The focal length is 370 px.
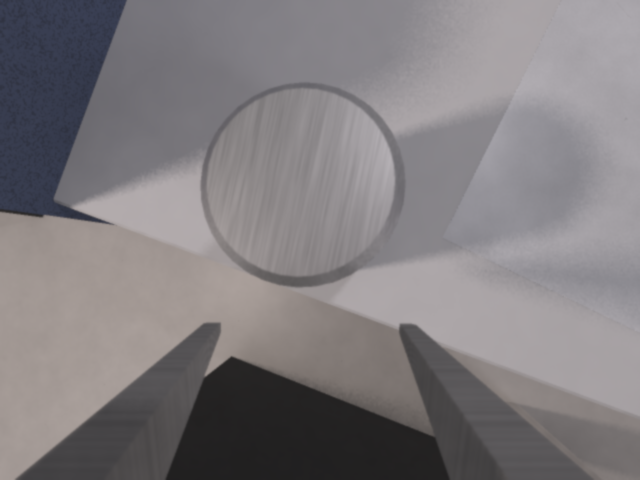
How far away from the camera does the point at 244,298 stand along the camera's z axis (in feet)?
3.364

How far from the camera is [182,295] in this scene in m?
1.042

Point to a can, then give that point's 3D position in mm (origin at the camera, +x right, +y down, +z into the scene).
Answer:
(303, 184), at (-6, -19, 130)

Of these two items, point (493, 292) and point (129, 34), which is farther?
point (129, 34)

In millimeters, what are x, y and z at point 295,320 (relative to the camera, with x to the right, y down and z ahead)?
(-66, 217, 1009)

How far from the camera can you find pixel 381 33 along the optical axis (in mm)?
242

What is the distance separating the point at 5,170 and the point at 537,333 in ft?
1.075

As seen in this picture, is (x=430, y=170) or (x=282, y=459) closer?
(x=430, y=170)

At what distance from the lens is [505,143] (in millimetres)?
231

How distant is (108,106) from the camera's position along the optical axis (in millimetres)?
257

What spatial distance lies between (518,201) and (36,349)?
1.305m

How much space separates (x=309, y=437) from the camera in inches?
29.06

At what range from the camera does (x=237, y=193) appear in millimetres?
132

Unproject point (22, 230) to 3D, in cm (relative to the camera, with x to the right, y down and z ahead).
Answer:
(-87.2, -2.8, 109.7)

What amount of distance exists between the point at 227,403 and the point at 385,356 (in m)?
0.425

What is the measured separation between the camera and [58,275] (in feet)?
3.541

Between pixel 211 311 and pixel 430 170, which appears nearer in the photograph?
pixel 430 170

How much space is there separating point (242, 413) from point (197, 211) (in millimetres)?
614
